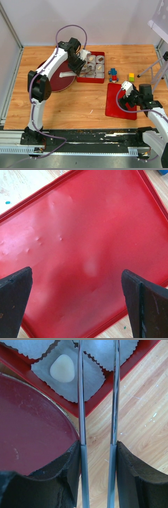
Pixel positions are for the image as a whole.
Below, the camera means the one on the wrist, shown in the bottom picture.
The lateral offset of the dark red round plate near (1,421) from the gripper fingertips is 15.2 centimetres to the left.
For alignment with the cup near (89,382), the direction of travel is left.
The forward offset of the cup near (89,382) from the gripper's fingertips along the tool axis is 9.9 centimetres.
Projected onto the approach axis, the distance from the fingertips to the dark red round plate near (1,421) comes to 7.1 centimetres.
